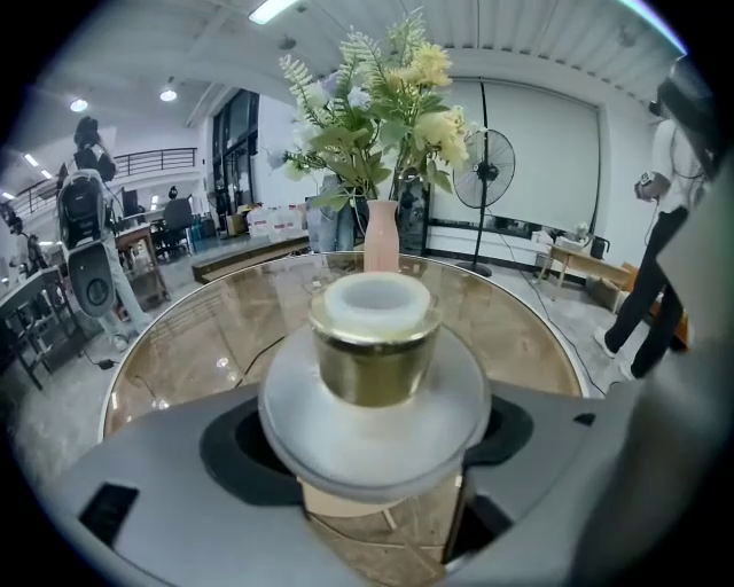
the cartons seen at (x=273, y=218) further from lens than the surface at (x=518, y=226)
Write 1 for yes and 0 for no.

1

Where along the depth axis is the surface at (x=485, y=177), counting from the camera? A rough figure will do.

Depth: 128 cm.

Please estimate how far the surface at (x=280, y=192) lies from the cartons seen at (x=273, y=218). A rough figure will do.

My estimate is 108 cm.

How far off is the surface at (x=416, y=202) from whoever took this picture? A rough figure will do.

172 cm from the camera.

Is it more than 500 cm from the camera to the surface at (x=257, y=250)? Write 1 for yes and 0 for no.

0

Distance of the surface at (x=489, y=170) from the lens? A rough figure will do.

Around 124 cm.

